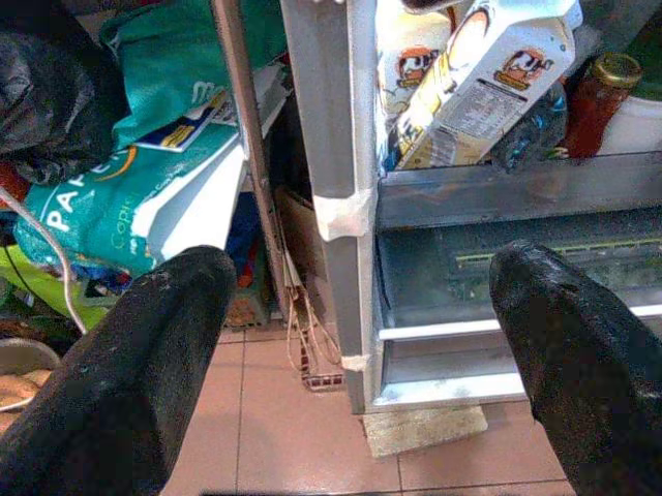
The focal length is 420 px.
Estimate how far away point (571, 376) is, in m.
0.069
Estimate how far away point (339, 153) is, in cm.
21.4
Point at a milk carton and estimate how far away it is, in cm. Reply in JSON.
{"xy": [511, 47], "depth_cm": 31.0}
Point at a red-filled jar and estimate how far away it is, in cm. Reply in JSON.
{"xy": [607, 83], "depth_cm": 35.2}
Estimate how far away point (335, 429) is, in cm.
76.6
